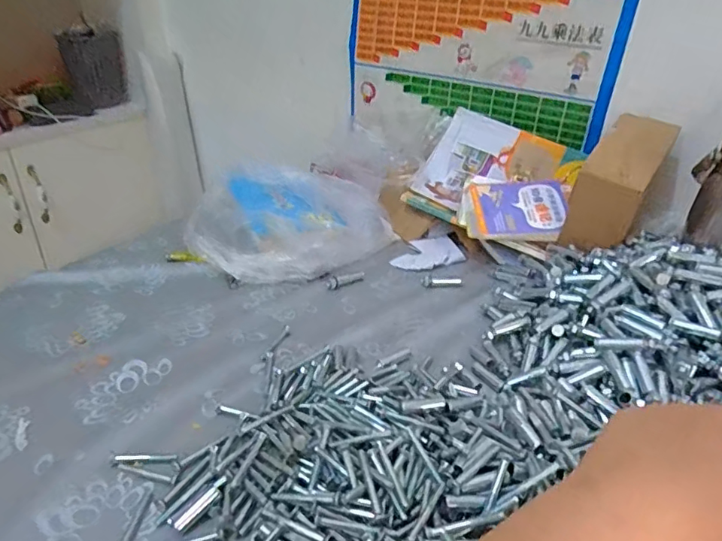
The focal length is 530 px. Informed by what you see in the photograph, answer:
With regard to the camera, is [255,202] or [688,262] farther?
[255,202]

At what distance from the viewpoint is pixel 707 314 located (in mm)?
528

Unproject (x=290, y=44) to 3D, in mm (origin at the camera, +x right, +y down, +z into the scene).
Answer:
(-155, -493, 1146)

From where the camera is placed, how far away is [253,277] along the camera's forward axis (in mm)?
682

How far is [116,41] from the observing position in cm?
143.4

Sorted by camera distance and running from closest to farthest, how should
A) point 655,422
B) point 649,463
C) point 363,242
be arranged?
point 649,463
point 655,422
point 363,242

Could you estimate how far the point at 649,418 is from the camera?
9.90 inches

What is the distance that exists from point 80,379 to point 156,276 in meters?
0.211

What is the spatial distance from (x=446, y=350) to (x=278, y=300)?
21.6 cm

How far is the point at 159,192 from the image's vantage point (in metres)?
1.394

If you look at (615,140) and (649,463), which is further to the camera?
(615,140)

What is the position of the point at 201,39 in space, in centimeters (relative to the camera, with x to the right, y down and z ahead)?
(-38.6, -55.9, 125.7)

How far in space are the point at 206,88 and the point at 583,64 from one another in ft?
2.874

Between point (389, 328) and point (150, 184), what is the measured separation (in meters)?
1.017

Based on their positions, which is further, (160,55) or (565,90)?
(160,55)

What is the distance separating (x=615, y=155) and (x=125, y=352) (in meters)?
0.608

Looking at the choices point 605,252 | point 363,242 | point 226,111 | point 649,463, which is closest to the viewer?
point 649,463

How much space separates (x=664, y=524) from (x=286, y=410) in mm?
329

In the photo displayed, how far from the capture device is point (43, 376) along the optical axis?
0.511 m

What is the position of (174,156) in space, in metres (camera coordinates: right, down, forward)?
(-0.497, -0.303, 1.379)

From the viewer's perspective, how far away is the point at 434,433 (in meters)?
0.451

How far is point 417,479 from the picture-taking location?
0.416 metres

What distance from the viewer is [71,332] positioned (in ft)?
1.903
